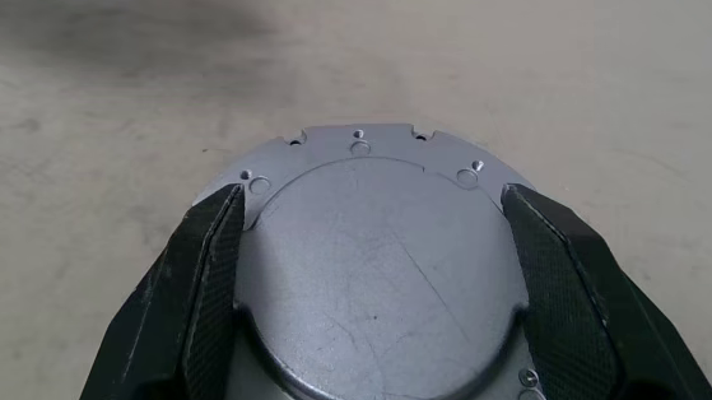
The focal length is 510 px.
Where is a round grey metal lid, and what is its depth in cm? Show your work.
Position in the image: (382, 291)
Edges: (252, 317), (504, 221)
Span in the image = √((504 − 252)² + (317 − 221)²) = 270 px
Physical span ≈ 5.3 cm
Depth = focal length × physical span / span in the image = 510 × 5.3 / 270 = 10.0 cm
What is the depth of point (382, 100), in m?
0.159
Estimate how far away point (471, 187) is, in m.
0.109
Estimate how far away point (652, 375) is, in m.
0.061
